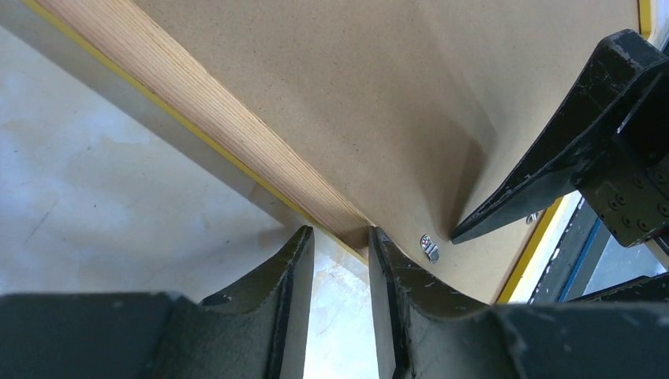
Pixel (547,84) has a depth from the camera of 0.237m.
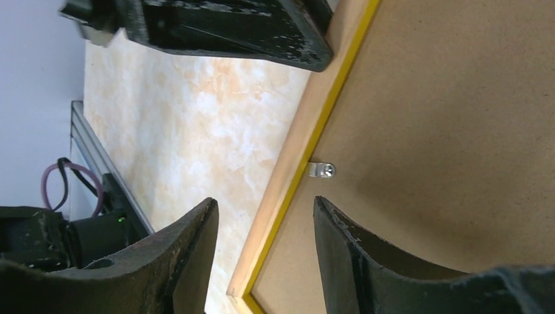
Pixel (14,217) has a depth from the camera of 0.308m.
